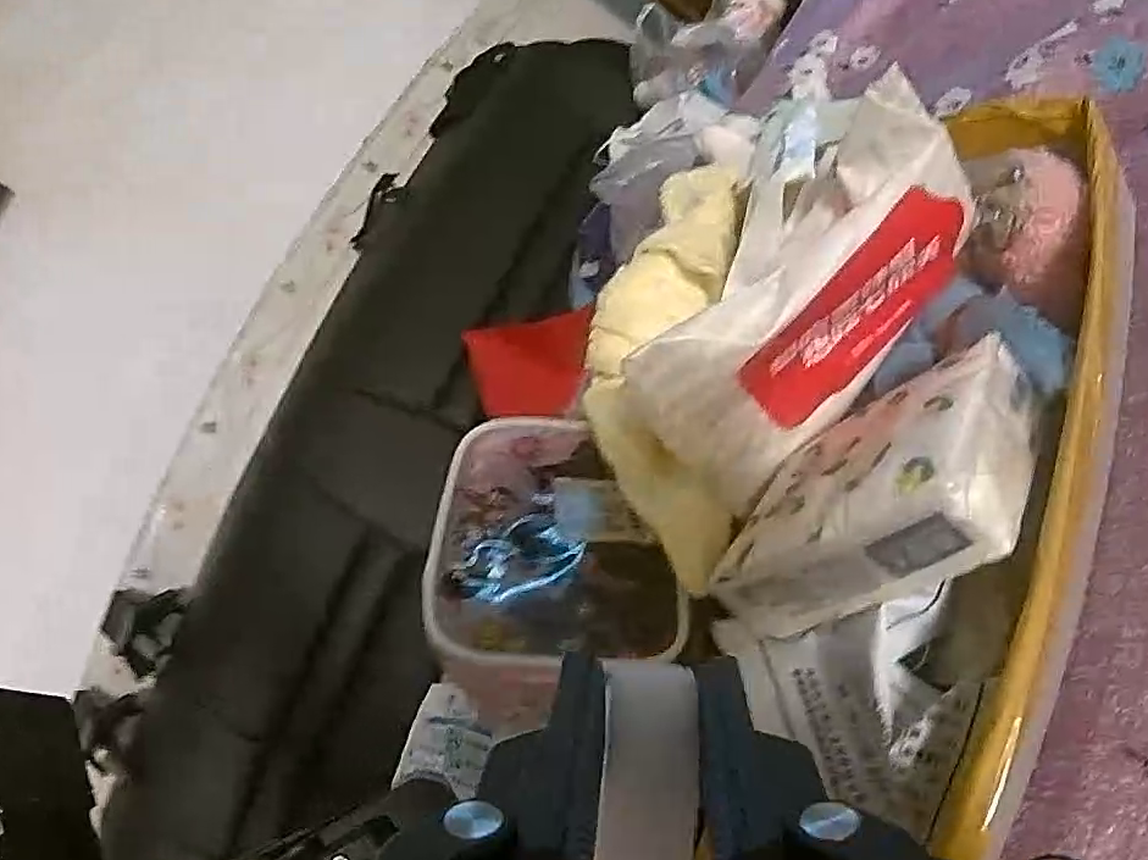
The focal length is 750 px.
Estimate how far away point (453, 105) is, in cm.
130.5
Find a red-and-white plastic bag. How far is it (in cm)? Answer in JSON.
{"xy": [814, 312], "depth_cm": 17.7}
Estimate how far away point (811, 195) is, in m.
0.19
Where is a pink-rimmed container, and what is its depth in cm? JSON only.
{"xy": [520, 545], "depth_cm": 19.9}
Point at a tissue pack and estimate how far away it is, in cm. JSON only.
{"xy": [886, 484], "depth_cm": 13.4}
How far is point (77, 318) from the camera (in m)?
1.05
